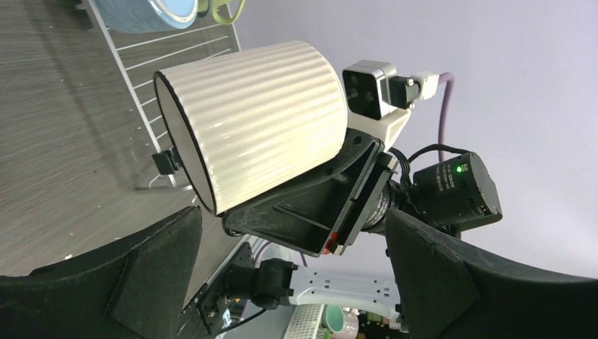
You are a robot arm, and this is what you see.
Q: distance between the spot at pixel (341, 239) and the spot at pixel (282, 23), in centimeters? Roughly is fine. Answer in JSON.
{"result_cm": 61}
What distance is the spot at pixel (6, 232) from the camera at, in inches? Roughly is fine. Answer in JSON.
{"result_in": 12}
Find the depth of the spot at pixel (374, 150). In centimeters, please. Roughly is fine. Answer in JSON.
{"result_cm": 23}
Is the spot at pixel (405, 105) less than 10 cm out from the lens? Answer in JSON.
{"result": false}
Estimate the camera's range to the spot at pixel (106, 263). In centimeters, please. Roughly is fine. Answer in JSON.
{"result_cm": 8}
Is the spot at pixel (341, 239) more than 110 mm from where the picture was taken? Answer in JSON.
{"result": true}
